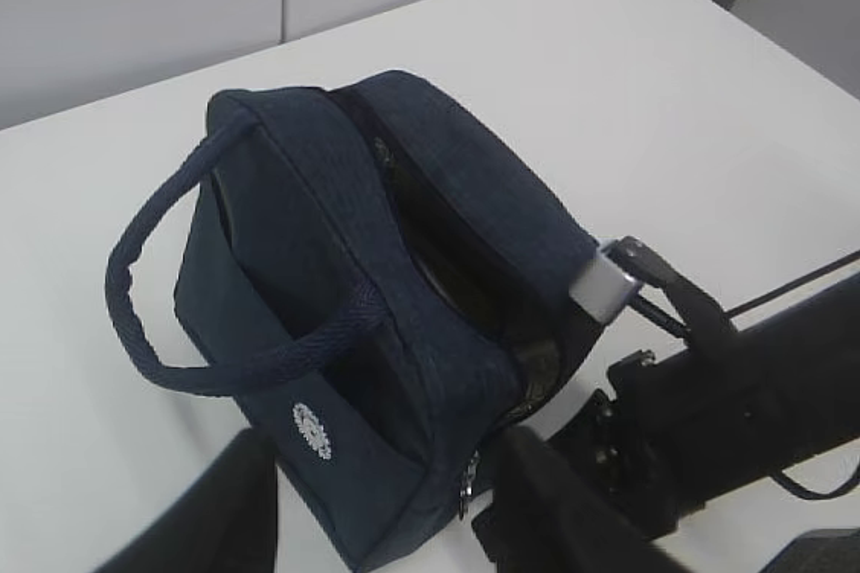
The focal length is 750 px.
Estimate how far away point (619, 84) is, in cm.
70.8
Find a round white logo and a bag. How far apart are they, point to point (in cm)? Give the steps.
Round white logo: at (310, 428), depth ≈ 36.0 cm
Bag: at (381, 265), depth ≈ 29.4 cm
Gap in the image plane ≈ 8.4 cm
Depth gap = 36.0 − 29.4 = 6.6 cm
Distance = √(gap in the image plane² + depth gap²) = √(8.4² + 6.6²) = 10.7 cm
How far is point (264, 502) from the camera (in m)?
0.10
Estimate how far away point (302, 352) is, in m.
0.29
